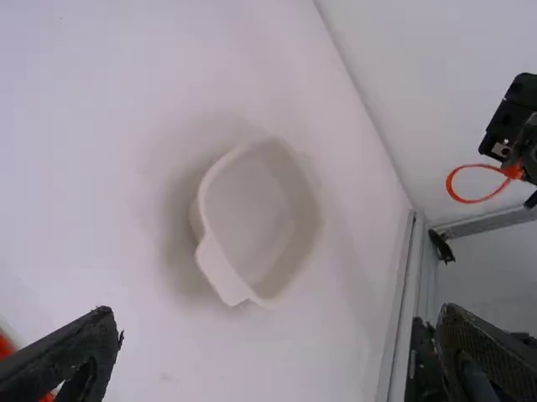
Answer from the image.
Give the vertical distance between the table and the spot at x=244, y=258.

0.0 cm.

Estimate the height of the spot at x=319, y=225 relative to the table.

4.2 cm.

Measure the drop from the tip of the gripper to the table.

17.0 cm.

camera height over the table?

23.3 cm.

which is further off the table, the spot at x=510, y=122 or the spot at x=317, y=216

The spot at x=510, y=122.

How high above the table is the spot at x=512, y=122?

25.3 cm.

